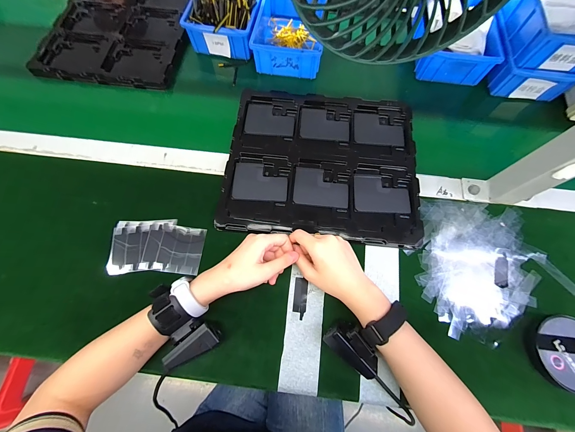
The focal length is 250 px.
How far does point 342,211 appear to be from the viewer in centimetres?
40.4

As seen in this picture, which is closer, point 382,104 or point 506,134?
point 382,104

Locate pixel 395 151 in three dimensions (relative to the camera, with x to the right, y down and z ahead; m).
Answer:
(0.192, -0.113, 0.439)

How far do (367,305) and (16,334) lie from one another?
19.11 inches

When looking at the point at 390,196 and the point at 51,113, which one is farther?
the point at 51,113

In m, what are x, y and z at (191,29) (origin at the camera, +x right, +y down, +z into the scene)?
(-0.188, -0.364, 0.485)

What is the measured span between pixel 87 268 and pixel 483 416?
1.830ft

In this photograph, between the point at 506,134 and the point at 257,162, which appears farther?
the point at 506,134

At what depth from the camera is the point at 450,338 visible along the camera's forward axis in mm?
354

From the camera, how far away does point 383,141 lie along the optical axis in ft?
1.48

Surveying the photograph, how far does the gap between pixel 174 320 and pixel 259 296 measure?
11.4cm

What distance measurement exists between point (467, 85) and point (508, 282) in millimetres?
393

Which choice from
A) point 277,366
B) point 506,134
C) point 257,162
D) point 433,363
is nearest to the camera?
point 433,363

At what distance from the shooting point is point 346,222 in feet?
1.28

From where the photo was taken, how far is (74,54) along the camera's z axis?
1.757 ft

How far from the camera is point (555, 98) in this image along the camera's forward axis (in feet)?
1.61

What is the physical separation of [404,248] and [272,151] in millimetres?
272

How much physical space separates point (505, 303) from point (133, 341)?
0.51m

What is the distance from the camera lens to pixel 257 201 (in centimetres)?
40.6

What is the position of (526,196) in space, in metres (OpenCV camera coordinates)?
(0.378, -0.032, 0.395)

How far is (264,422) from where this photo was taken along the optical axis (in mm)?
495

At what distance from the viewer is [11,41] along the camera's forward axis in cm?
125.6

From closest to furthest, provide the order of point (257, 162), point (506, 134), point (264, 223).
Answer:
1. point (264, 223)
2. point (257, 162)
3. point (506, 134)
